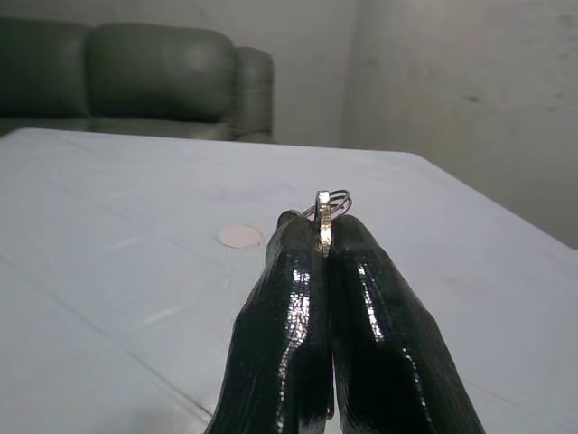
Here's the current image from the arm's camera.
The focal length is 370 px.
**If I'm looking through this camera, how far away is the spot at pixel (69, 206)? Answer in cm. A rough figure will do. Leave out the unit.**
41

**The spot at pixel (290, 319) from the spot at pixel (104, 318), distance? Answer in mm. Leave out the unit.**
240

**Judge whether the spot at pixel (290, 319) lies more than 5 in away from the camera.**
No.

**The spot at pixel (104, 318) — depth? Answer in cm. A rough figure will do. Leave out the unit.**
26

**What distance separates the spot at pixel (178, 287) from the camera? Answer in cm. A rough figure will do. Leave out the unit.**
30

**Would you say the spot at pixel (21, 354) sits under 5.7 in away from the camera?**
No.

